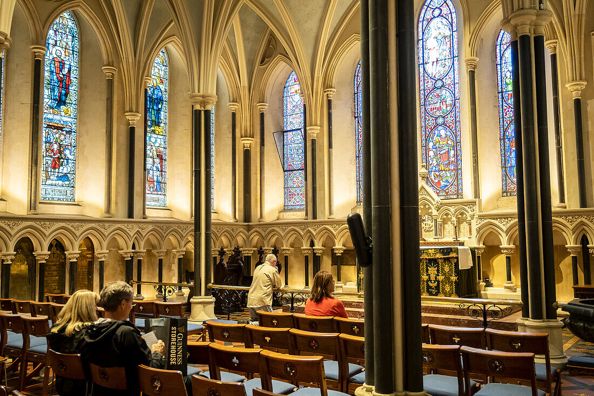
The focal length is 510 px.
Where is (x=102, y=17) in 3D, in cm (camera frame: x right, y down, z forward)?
(-545, -507, 1427)

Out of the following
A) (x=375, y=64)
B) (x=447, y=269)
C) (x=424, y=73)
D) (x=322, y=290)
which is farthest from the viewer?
(x=424, y=73)

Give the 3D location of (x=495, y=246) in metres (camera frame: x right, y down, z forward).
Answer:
(5.32, 1.29, 13.61)

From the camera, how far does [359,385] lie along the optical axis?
178 inches

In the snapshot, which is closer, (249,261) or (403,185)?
(403,185)

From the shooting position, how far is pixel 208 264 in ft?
35.2

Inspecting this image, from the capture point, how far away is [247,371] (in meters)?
3.67

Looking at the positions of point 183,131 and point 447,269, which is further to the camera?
point 183,131

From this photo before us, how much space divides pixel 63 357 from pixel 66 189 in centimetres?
1114

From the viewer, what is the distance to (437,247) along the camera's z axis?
43.5 feet

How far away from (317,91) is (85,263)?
8594 mm

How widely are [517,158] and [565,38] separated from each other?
728cm

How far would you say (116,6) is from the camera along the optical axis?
1407 centimetres

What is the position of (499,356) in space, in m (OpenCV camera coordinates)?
(1.41, 1.10, 3.54)

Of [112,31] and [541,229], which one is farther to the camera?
[112,31]

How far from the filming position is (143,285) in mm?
14656

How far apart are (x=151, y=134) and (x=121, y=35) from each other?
9.82ft

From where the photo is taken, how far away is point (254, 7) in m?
15.3

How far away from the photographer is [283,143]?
1808 cm

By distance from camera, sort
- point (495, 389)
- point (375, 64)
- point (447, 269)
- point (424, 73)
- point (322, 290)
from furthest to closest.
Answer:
point (424, 73) > point (447, 269) > point (322, 290) > point (375, 64) > point (495, 389)

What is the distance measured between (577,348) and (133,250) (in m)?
10.9

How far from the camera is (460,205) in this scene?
1372 centimetres

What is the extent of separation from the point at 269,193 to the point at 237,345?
9.69m
